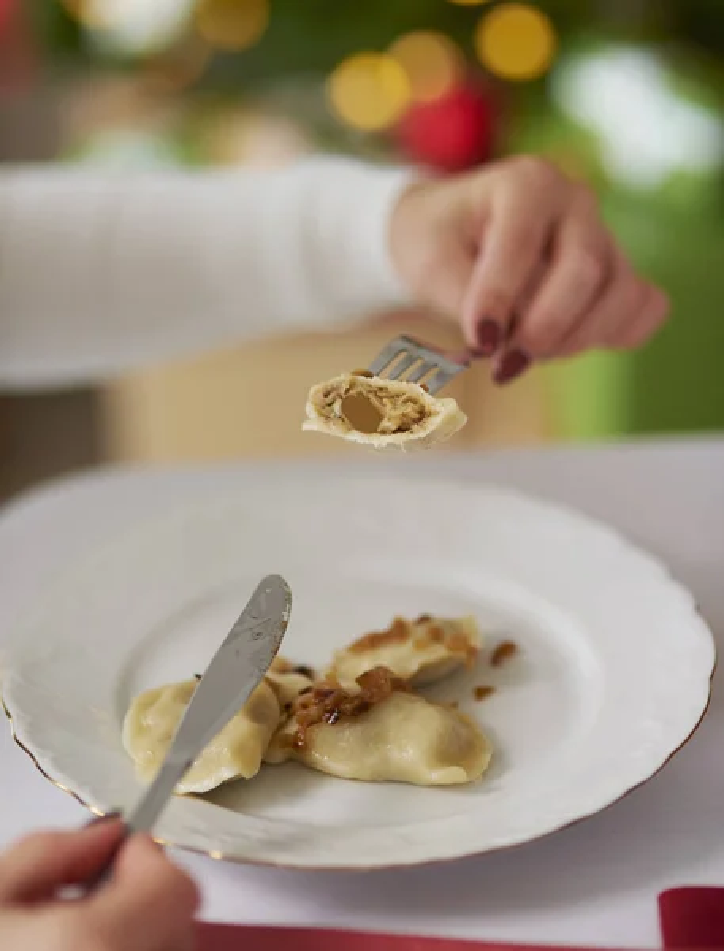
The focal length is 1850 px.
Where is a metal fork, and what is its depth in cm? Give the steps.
Pixel: (419, 363)
Endpoints: (373, 360), (468, 366)
Size in the image = √((468 − 373)² + (366 − 360)²) = 95 px
True size ≈ 3.6 cm
Distance = focal length × true size / size in the image = 1850 × 3.6 / 95 = 70.1 cm
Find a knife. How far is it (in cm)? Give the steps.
Pixel: (216, 699)
Endpoints: (89, 889), (285, 582)
Size in the image = √((285 − 89)² + (889 − 582)²) = 364 px
True size ≈ 12.3 cm
Distance = focal length × true size / size in the image = 1850 × 12.3 / 364 = 62.5 cm
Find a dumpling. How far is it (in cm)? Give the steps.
Pixel: (382, 736)
Endpoints: (284, 725), (490, 748)
Size in the image = √((490 − 284)² + (748 − 725)²) = 207 px
True size ≈ 7.3 cm
Distance = focal length × true size / size in the image = 1850 × 7.3 / 207 = 65.2 cm
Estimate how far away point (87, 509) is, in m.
0.882
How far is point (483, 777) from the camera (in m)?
0.647
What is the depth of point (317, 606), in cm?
76.0
